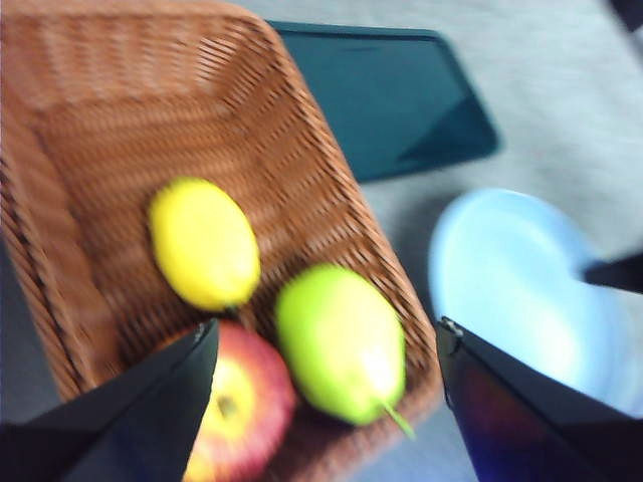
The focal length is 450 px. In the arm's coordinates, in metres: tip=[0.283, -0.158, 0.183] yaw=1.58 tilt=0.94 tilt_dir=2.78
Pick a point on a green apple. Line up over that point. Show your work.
Green apple: pixel (342, 341)
Where the gripper would land: (202, 411)
Gap right in the picture ≈ 0.053 m
Gap up in the picture ≈ 0.028 m
Picture right, in the arm's axes = (cos(yaw), sin(yaw)) = (cos(1.58), sin(1.58)) = (-0.009, 1.000)
Picture up, in the arm's axes = (-sin(yaw), cos(yaw)) = (-1.000, -0.009)
Move = gap right × picture right + gap up × picture up = 0.053 × (-0.009, 1.000) + 0.028 × (-1.000, -0.009) = (-0.028, 0.053) m
Goal = tip + move = (0.283, -0.158) + (-0.028, 0.053) = (0.255, -0.105) m
Distance to move = √((-0.028)² + 0.053²) = 0.060 m
Lined up before moving (within 0.02 m)? 0.060 ≥ 0.02, so no
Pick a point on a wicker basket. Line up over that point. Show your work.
Wicker basket: pixel (131, 119)
Where the gripper would land: (202, 411)
Gap right in the picture ≈ -0.073 m
Gap up in the picture ≈ 0.180 m
Picture right, in the arm's axes = (cos(yaw), sin(yaw)) = (cos(1.58), sin(1.58)) = (-0.009, 1.000)
Picture up, in the arm's axes = (-sin(yaw), cos(yaw)) = (-1.000, -0.009)
Move = gap right × picture right + gap up × picture up = -0.073 × (-0.009, 1.000) + 0.180 × (-1.000, -0.009) = (-0.179, -0.075) m
Goal = tip + move = (0.283, -0.158) + (-0.179, -0.075) = (0.104, -0.233) m
Distance to move = √((-0.179)² + (-0.075)²) = 0.194 m
Lined up before moving (within 0.02 m)? 0.194 ≥ 0.02, so no
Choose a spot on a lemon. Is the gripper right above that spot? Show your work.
Lemon: pixel (205, 243)
Where the gripper would land: (202, 411)
Gap right in the picture ≈ -0.020 m
Gap up in the picture ≈ 0.076 m
Picture right, in the arm's axes = (cos(yaw), sin(yaw)) = (cos(1.58), sin(1.58)) = (-0.009, 1.000)
Picture up, in the arm's axes = (-sin(yaw), cos(yaw)) = (-1.000, -0.009)
Move = gap right × picture right + gap up × picture up = -0.020 × (-0.009, 1.000) + 0.076 × (-1.000, -0.009) = (-0.076, -0.021) m
Goal = tip + move = (0.283, -0.158) + (-0.076, -0.021) = (0.207, -0.179) m
Distance to move = √((-0.076)² + (-0.021)²) = 0.079 m
Lined up (within 0.02 m)? 0.079 ≥ 0.02, so no
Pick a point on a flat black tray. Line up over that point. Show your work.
Flat black tray: pixel (381, 94)
Where the gripper would land: (202, 411)
Gap right in the picture ≈ 0.131 m
Gap up in the picture ≈ 0.294 m
Picture right, in the arm's axes = (cos(yaw), sin(yaw)) = (cos(1.58), sin(1.58)) = (-0.009, 1.000)
Picture up, in the arm's axes = (-sin(yaw), cos(yaw)) = (-1.000, -0.009)
Move = gap right × picture right + gap up × picture up = 0.131 × (-0.009, 1.000) + 0.294 × (-1.000, -0.009) = (-0.295, 0.128) m
Goal = tip + move = (0.283, -0.158) + (-0.295, 0.128) = (-0.012, -0.030) m
Distance to move = √((-0.295)² + 0.128²) = 0.322 m
Lined up before moving (within 0.02 m)? 0.322 ≥ 0.02, so no
